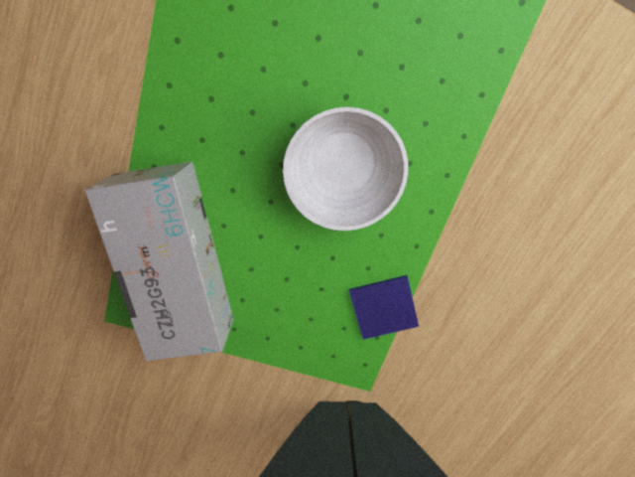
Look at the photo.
Measured from the camera, the box at pixel (164,259) is 38.6cm away.
Looking through the camera, the bowl at pixel (345,168) is about 41.0cm away.
Point (331,207) and the tile at pixel (384,307) are 12.6cm apart.
The distance of point (580,278) from the box at pixel (164,259) is about 40.8cm.
The camera's distance to the tile at pixel (384,307) comes out to 46.3cm.
Of point (513,61) and point (252,360), the more remote from the camera is point (252,360).
The distance from the camera to point (511,150) is 40.7cm.
The direct distance between the bowl at pixel (345,168) and point (130,8) works out to 22.3cm.
